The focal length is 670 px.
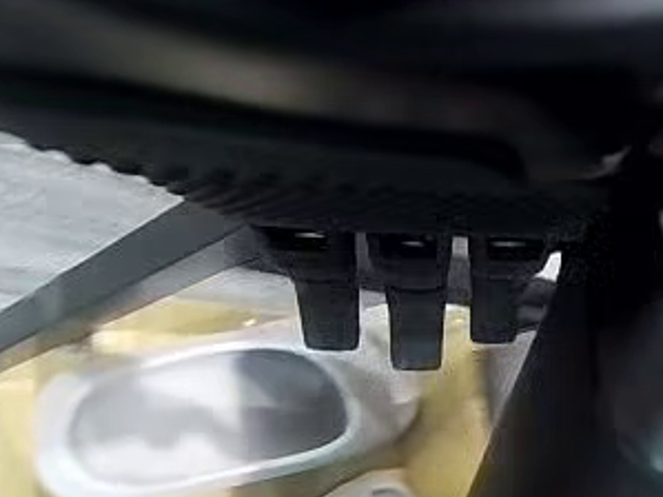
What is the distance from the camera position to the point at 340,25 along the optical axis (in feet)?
0.169

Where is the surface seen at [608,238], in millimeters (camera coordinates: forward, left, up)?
(61, -26, 1)

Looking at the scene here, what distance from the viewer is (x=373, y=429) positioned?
425 mm

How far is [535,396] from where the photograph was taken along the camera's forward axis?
6.5cm

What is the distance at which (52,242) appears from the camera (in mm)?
666

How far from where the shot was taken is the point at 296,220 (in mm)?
91

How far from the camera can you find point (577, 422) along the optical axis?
2.27 inches

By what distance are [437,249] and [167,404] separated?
29.5cm

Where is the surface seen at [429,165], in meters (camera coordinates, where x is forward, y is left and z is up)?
(0.062, -0.009, 0.007)

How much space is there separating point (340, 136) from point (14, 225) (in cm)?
64.6

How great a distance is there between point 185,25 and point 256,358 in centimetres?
36.7

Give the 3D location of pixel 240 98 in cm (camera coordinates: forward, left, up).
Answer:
(5.8, 0.6, 1.1)

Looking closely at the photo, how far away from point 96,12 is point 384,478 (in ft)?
1.366

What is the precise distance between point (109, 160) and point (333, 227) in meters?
0.032

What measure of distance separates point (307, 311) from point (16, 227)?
54.9 cm

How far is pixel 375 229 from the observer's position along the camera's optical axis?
0.088m

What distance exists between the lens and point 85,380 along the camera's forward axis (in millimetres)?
376

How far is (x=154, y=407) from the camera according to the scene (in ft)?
1.275
